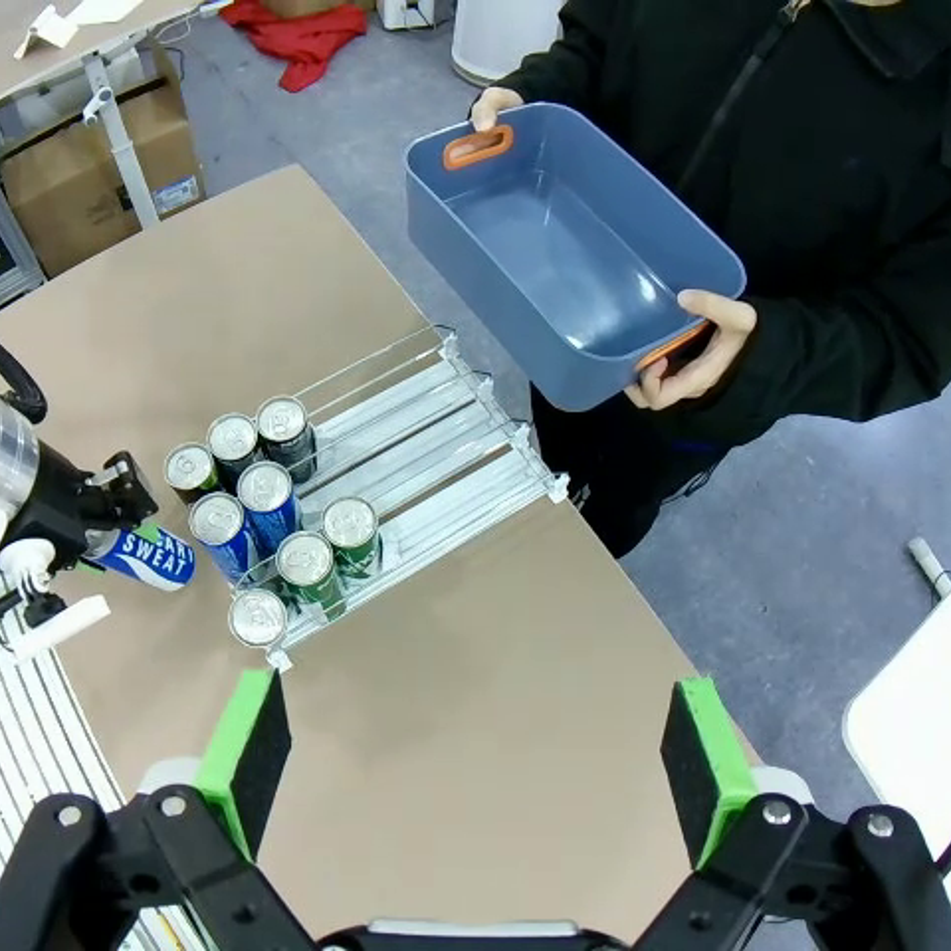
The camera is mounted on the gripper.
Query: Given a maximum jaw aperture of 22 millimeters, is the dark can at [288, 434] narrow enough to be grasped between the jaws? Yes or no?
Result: no
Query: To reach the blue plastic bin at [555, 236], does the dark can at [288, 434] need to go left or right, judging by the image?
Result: right
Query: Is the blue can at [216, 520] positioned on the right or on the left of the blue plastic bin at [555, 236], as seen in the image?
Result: left
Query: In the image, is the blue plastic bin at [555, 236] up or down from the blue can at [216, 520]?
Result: up
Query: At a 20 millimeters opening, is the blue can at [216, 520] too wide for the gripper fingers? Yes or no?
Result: yes
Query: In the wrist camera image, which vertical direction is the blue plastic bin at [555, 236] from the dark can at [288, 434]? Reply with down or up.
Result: up
